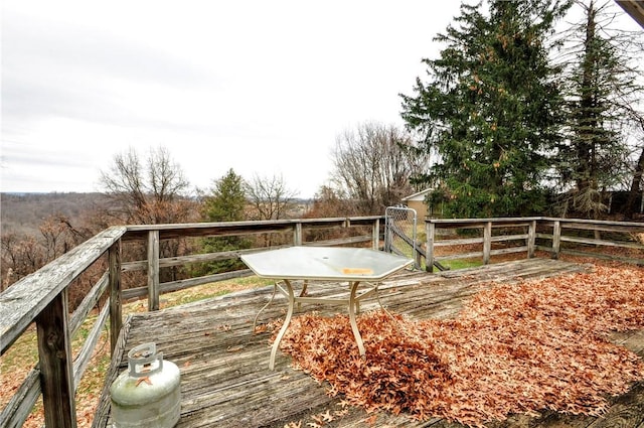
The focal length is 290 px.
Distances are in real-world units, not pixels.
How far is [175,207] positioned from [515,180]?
44.6 ft

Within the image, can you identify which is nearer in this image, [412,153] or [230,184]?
[412,153]

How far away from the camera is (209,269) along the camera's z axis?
1338 centimetres

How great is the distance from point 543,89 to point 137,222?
637 inches

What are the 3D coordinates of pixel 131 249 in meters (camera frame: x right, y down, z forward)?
(-8.28, 1.53, 12.77)

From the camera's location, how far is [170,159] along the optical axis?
15.4 m

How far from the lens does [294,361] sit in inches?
85.2

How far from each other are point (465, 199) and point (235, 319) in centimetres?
812

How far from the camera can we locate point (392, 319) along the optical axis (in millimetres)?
2773

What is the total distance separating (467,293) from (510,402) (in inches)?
86.4

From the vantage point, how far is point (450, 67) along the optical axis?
10.2 meters

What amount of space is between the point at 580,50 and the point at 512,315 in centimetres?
958

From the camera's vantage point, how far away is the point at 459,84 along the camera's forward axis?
9.75 m

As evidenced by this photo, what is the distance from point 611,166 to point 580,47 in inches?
141

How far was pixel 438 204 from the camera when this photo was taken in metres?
10.5

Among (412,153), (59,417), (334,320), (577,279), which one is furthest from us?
(412,153)

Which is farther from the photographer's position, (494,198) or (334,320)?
(494,198)

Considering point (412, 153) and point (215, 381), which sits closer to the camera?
point (215, 381)

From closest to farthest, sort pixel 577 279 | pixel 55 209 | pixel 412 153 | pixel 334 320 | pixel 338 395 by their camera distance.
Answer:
pixel 338 395
pixel 334 320
pixel 577 279
pixel 412 153
pixel 55 209

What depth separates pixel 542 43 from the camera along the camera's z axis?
884 centimetres

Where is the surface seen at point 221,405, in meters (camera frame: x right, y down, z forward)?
(-0.58, 1.10, 1.70)

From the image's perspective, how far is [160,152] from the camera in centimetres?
1519

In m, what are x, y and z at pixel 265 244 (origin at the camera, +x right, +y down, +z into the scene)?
(-2.87, 1.53, 14.88)
